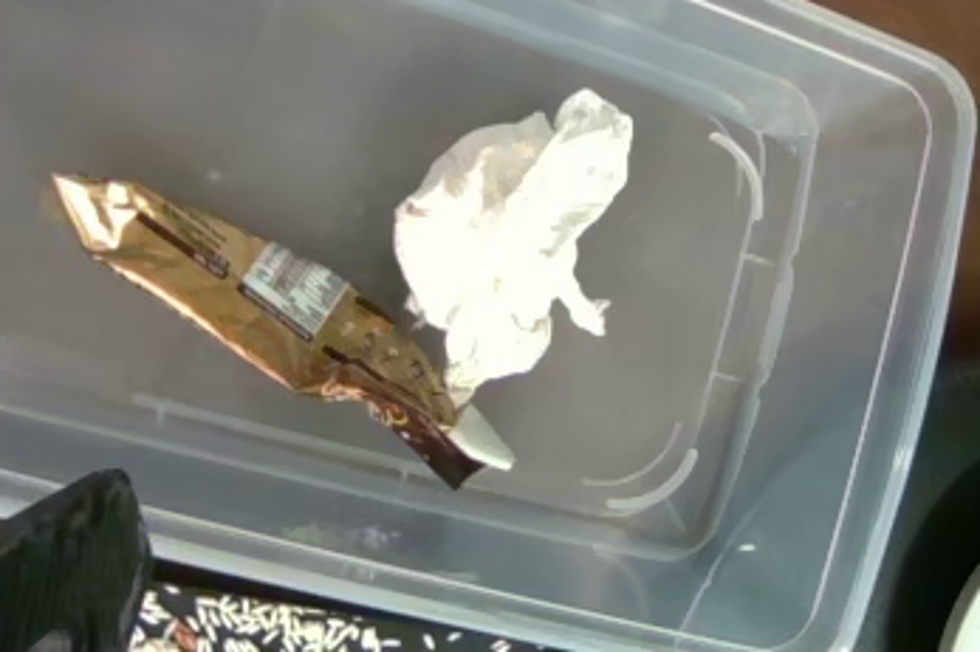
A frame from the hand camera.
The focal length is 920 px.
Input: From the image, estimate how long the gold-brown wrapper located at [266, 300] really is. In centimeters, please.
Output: 13.7 cm
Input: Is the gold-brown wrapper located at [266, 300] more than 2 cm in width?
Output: yes
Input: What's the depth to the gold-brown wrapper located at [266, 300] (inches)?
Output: 11.7 in
